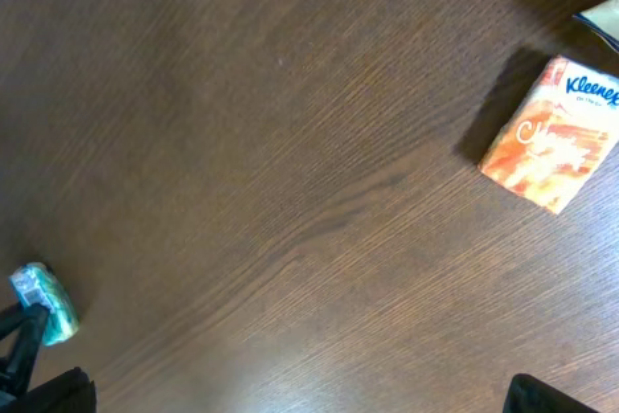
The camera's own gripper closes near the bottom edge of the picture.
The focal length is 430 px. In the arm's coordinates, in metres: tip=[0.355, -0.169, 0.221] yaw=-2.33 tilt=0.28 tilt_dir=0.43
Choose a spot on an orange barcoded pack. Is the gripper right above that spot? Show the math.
Orange barcoded pack: pixel (582, 106)
Going straight down, the gripper lands at: (383, 188)
Offset right in the picture ≈ 0.106 m
Offset up in the picture ≈ 0.058 m
Picture right, in the arm's axes = (cos(yaw), sin(yaw)) = (cos(-2.33), sin(-2.33)) = (-0.688, -0.725)
Picture up, in the arm's axes = (-sin(yaw), cos(yaw)) = (0.725, -0.688)
Move = offset right × picture right + offset up × picture up = 0.106 × (-0.688, -0.725) + 0.058 × (0.725, -0.688) = (-0.031, -0.117) m
Target = tip + move = (0.355, -0.169) + (-0.031, -0.117) = (0.324, -0.286) m
Length of the move = √((-0.031)² + (-0.117)²) = 0.121 m
Lined up (within 0.02 m)? 0.121 ≥ 0.02, so no
